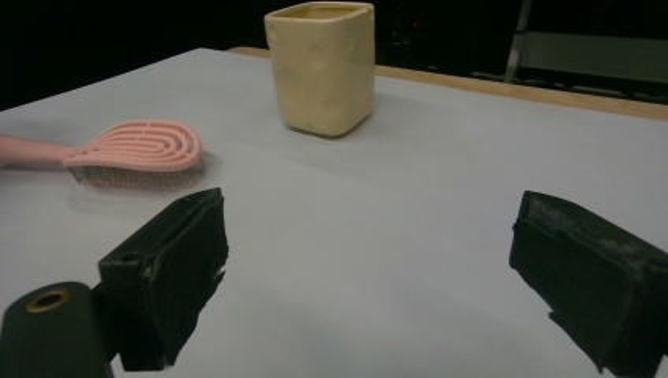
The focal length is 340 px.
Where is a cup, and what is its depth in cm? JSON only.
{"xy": [322, 66], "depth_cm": 29.4}
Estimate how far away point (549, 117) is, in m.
0.34
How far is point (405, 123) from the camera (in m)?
0.36
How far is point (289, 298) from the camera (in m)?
0.20
